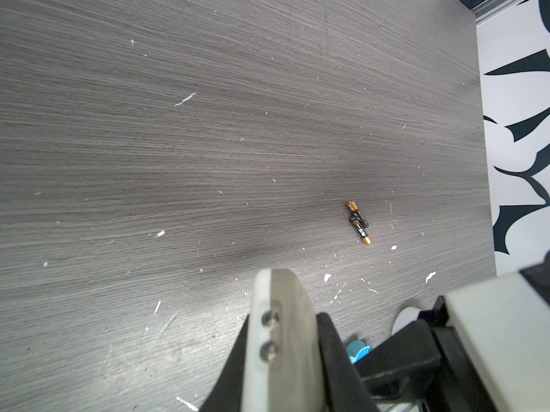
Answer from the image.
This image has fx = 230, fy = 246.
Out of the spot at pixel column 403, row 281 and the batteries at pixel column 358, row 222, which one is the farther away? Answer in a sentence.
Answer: The farther one is the spot at pixel column 403, row 281.
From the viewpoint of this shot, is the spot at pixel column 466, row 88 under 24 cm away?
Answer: No.
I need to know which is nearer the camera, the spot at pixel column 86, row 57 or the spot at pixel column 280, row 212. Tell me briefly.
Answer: Looks like the spot at pixel column 86, row 57.
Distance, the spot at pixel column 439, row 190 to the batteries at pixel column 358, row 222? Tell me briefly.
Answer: It's about 23.5 cm.
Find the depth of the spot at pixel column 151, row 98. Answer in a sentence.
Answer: The spot at pixel column 151, row 98 sits about 20.2 cm away.
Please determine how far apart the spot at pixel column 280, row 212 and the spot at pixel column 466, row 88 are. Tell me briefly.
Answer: Close to 54.9 cm.
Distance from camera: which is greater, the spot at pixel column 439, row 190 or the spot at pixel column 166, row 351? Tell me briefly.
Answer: Farther: the spot at pixel column 439, row 190
